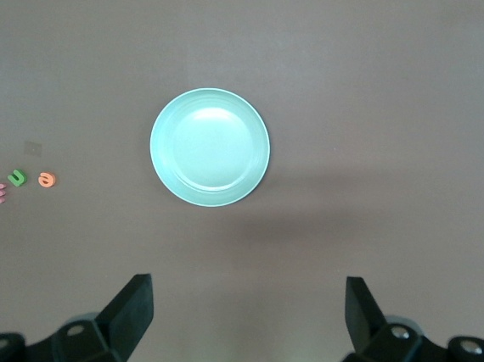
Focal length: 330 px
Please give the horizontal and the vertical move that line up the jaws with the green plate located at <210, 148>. 3.7 inches to the left, then 1.5 inches up
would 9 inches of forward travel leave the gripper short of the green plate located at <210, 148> yep
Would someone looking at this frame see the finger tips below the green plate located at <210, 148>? yep
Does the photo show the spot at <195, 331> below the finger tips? yep
